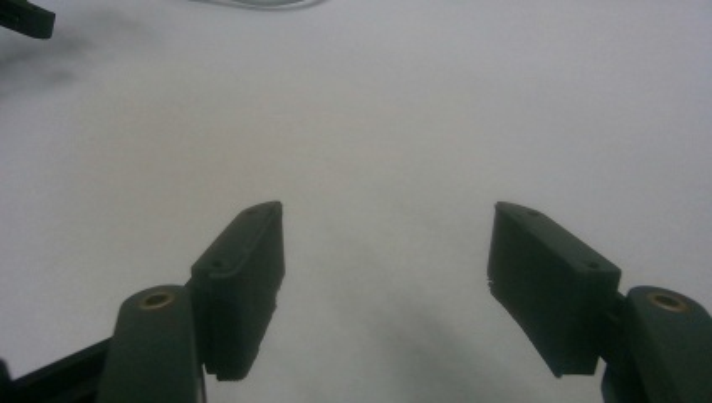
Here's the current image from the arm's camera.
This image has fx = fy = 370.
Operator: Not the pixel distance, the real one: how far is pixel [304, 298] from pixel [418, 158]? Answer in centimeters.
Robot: Around 9.7 centimetres.
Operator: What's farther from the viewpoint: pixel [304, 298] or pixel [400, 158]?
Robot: That would be pixel [400, 158].
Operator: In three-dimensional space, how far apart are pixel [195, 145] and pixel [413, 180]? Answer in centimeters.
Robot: Estimated: 13.5 centimetres.
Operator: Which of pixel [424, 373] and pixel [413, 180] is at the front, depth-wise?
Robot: Pixel [424, 373].
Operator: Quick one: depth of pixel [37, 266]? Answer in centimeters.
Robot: Close to 17.8 centimetres.
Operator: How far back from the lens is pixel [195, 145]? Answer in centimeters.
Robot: It's about 22.3 centimetres away.
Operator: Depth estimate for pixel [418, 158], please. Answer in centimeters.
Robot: Close to 20.1 centimetres.
